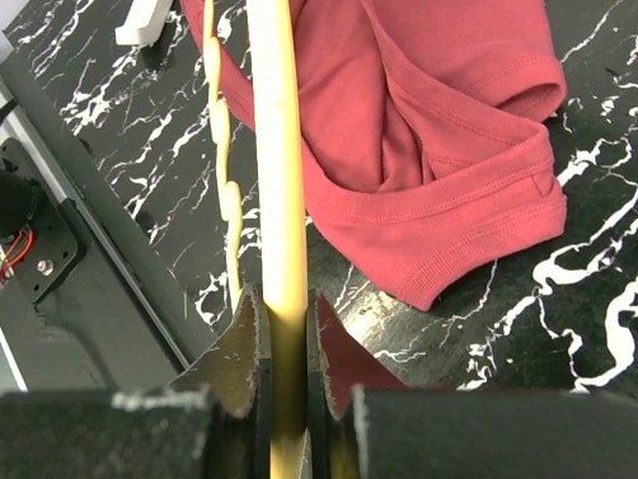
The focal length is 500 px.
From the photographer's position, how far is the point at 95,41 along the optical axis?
1.707 feet

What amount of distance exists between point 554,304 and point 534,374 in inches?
1.55

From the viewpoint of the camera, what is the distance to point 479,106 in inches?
11.54

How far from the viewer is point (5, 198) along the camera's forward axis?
42.5 cm

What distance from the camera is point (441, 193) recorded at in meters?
0.285

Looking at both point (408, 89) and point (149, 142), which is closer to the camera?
point (408, 89)

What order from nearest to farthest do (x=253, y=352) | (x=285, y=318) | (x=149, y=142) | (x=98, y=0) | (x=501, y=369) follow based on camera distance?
1. (x=253, y=352)
2. (x=285, y=318)
3. (x=501, y=369)
4. (x=149, y=142)
5. (x=98, y=0)

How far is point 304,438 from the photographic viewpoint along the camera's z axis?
12.0 cm

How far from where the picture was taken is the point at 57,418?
0.107 ft

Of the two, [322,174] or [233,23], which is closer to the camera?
[322,174]

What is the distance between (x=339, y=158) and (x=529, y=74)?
0.125 meters

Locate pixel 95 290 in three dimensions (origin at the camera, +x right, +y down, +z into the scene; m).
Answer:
(-0.186, 0.042, 0.407)

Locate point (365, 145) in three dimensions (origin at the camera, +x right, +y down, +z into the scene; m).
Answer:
(0.030, -0.060, 0.320)

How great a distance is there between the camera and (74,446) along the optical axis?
31 mm

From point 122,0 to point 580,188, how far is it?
1.603ft

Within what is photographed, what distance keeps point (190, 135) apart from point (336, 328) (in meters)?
0.350

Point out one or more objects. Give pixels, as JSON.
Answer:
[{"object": "hanger", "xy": [272, 116]}]

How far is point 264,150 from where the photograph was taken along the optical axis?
122 mm
